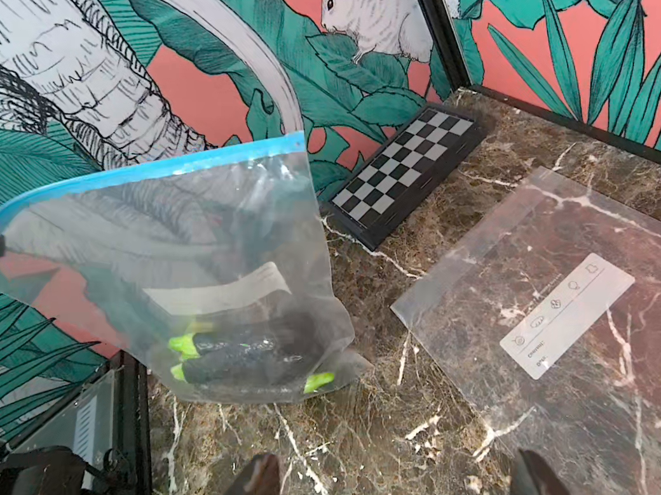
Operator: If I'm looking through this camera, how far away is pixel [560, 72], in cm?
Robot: 54.0 centimetres
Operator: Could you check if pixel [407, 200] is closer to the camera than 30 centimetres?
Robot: no
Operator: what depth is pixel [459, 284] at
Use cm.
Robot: 50.0 centimetres
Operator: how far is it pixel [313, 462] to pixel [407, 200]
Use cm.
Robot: 33.2 centimetres
